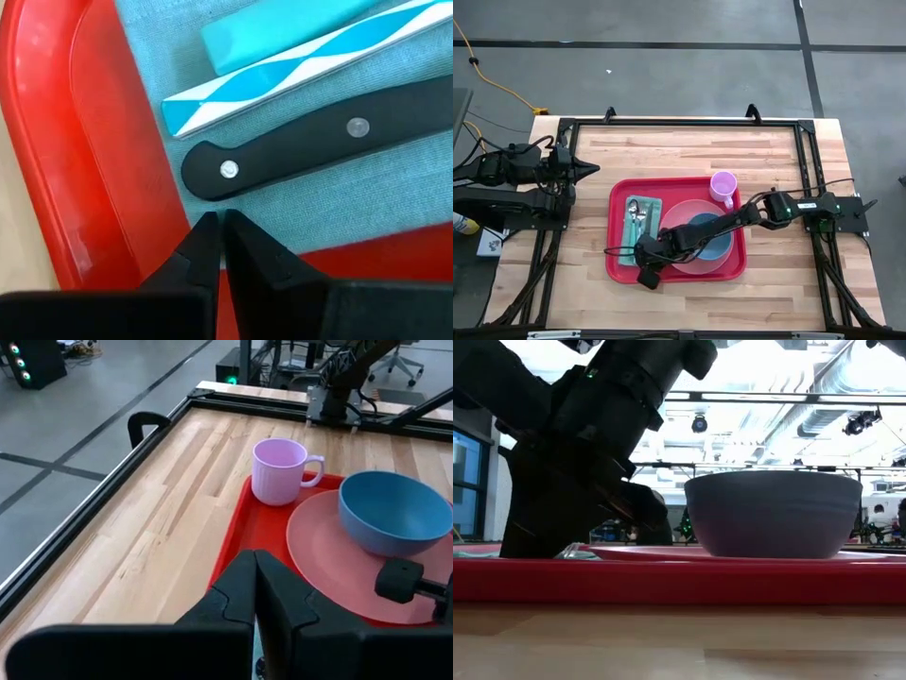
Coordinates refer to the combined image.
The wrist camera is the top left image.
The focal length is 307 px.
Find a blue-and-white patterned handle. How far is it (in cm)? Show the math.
Pixel: (308, 65)
Edge pixels: (316, 39), (329, 71)
Span in the image = √((329 - 316)² + (71 - 39)²) = 35 px
Physical span ≈ 1.1 cm
Depth = focal length × physical span / span in the image = 307 × 1.1 / 35 = 9.6 cm
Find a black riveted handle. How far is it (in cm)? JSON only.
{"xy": [326, 132], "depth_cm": 9.9}
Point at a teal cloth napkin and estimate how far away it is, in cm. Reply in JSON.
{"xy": [338, 200], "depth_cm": 10.5}
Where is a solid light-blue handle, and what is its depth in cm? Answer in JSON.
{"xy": [279, 23], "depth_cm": 10.4}
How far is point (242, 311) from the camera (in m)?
0.079
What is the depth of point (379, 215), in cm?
10.2
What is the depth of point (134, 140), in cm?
11.9
